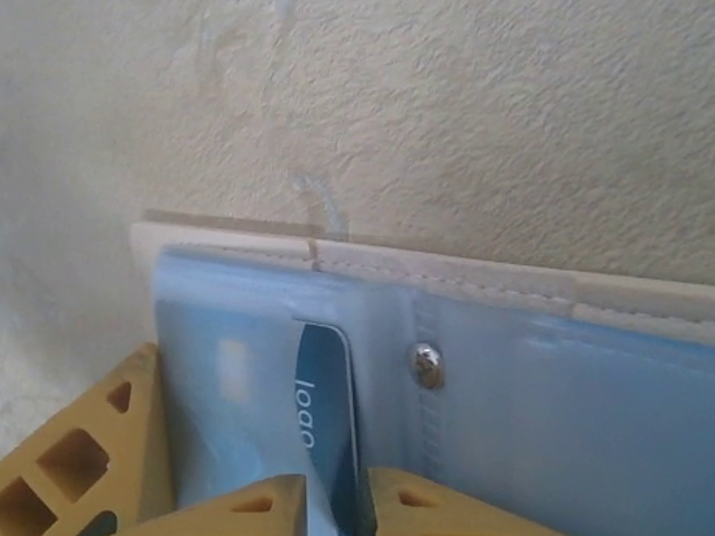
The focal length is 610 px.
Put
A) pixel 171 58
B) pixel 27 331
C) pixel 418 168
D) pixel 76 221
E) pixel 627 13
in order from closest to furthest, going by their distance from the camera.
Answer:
pixel 627 13
pixel 418 168
pixel 171 58
pixel 76 221
pixel 27 331

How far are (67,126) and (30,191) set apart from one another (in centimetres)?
3.9

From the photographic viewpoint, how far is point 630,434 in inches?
2.76

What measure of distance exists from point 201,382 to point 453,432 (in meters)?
0.06

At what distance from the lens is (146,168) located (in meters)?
0.13

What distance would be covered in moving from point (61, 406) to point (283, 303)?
14.0cm

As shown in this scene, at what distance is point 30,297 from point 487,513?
0.18 metres

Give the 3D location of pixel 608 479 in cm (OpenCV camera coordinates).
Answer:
(3.0, 2.5, 7.3)

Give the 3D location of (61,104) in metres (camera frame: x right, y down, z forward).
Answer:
(-0.076, -0.042, 0.153)

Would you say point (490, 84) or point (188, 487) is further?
point (188, 487)

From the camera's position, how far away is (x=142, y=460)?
11.1cm

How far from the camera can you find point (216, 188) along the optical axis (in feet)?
0.38

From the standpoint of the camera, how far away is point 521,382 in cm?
7.9

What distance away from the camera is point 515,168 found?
0.07 m

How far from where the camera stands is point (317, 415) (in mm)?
101

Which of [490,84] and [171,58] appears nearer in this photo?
[490,84]

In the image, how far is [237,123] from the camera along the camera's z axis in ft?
0.35

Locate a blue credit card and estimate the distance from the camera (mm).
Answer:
(327, 406), 100 mm
